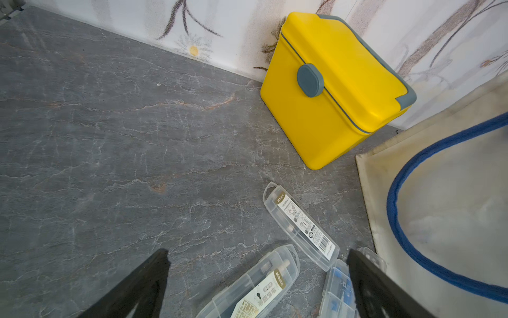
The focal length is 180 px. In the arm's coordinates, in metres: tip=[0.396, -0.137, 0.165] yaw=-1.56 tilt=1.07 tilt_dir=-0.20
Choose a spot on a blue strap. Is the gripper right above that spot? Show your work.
Blue strap: pixel (436, 147)
Going straight down, the gripper lands at: (213, 268)
Error right in the picture: about 0.241 m
Error up in the picture: about 0.121 m
Picture right, in the arm's axes = (cos(yaw), sin(yaw)) = (cos(-1.56), sin(-1.56)) = (0.011, -1.000)
Picture up, in the arm's axes = (-sin(yaw), cos(yaw)) = (1.000, 0.011)
Move = error right * picture right + error up * picture up = 0.241 * (0.011, -1.000) + 0.121 * (1.000, 0.011) = (0.124, -0.240) m
Target = tip + move = (0.396, -0.137) + (0.124, -0.240) = (0.520, -0.377) m
Distance to move = sqrt(0.124^2 + (-0.240)^2) = 0.270 m
Lined up (within 0.02 m)? 0.270 >= 0.02, so no
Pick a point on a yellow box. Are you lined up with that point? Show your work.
Yellow box: pixel (334, 93)
Going straight down, the gripper lands at: (213, 268)
Error right in the picture: about 0.115 m
Error up in the picture: about 0.187 m
Picture right, in the arm's axes = (cos(yaw), sin(yaw)) = (cos(-1.56), sin(-1.56)) = (0.011, -1.000)
Picture up, in the arm's axes = (-sin(yaw), cos(yaw)) = (1.000, 0.011)
Move = error right * picture right + error up * picture up = 0.115 * (0.011, -1.000) + 0.187 * (1.000, 0.011) = (0.188, -0.113) m
Target = tip + move = (0.396, -0.137) + (0.188, -0.113) = (0.584, -0.250) m
Distance to move = sqrt(0.188^2 + (-0.113)^2) = 0.219 m
Lined up (within 0.02 m)? 0.219 >= 0.02, so no
